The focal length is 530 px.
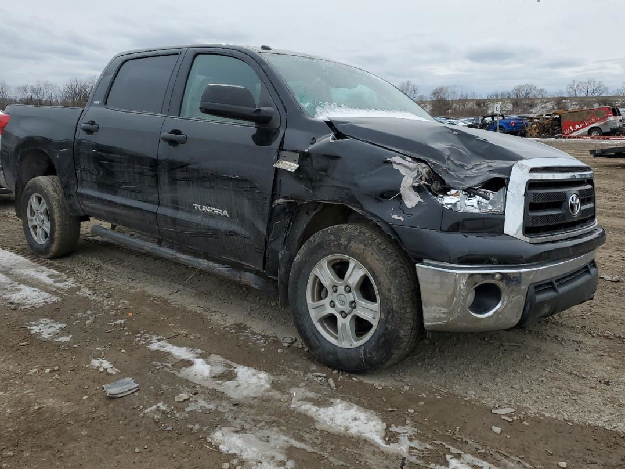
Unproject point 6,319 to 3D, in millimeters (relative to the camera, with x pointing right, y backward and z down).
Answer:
(-2273, -3885, 630)

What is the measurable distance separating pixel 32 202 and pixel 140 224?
5.89 feet

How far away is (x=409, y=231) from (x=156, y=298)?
8.04 feet

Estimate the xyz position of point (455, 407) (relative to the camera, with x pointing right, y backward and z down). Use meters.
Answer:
(0.75, -2.86, 0.91)

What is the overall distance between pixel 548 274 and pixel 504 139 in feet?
3.08

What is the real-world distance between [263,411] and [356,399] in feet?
1.67

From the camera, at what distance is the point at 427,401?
290cm

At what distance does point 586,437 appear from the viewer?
263 centimetres

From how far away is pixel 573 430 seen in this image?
106 inches

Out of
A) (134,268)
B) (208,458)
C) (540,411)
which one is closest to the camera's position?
(208,458)

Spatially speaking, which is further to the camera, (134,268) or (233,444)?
(134,268)

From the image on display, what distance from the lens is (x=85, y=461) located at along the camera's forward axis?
2325 millimetres

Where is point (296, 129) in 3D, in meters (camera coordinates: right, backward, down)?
(-0.10, -3.29, -0.65)

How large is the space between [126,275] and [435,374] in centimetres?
308

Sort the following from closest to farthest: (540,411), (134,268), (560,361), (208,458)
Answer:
(208,458) < (540,411) < (560,361) < (134,268)

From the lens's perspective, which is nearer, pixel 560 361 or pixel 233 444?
pixel 233 444

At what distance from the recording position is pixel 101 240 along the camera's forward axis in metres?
6.29

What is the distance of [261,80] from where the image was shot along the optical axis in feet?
11.8

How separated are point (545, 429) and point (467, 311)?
67 cm

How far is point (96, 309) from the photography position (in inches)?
161

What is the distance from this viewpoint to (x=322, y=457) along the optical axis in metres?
2.40

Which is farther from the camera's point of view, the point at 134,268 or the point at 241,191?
the point at 134,268

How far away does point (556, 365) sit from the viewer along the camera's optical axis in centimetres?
335
